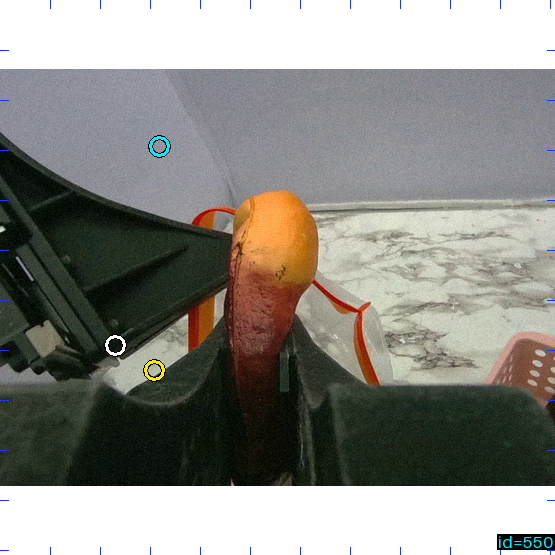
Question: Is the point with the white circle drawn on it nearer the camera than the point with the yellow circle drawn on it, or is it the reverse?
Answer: the point with the white circle drawn on it

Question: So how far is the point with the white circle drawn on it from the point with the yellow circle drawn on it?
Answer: 48.4 centimeters

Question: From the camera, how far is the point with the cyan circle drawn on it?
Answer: 71.0 centimeters

